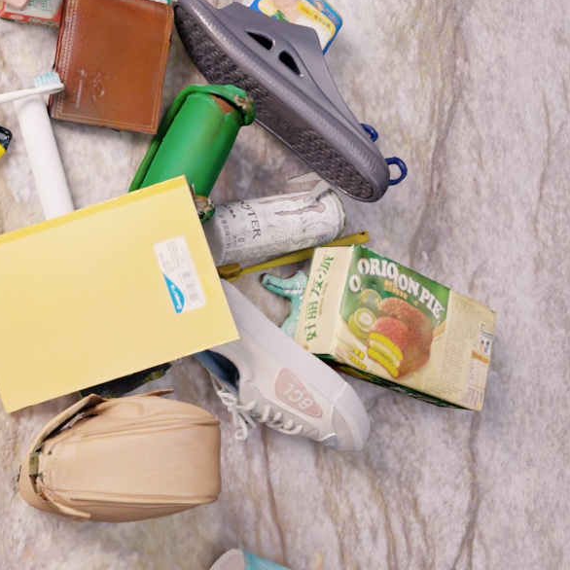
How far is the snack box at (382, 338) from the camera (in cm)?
91.6
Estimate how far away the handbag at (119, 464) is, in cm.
69.8
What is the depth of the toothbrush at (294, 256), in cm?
90.6
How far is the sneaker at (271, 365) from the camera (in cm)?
82.9
